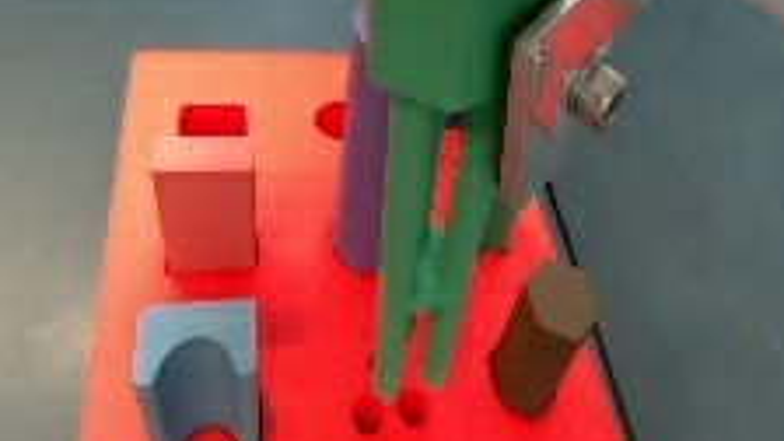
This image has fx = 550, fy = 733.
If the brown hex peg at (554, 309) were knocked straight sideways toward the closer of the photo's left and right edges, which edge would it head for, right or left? right
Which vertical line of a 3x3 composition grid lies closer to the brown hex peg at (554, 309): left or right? right
